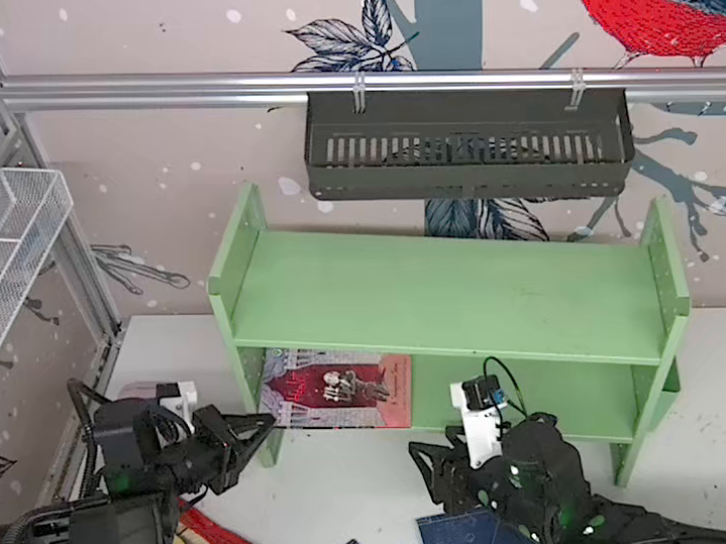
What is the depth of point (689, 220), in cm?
114.0
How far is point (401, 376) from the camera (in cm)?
97.5
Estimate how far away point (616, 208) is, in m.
1.122
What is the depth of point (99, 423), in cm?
75.3
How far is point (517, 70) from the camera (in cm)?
96.1
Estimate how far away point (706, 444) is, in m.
1.069
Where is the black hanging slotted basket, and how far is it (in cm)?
(360, 142), 95.3 cm
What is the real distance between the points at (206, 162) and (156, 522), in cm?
56.9
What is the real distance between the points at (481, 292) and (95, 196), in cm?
60.3
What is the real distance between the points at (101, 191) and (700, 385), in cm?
94.7
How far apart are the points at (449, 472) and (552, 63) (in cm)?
56.7
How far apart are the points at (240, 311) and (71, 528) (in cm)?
39.6
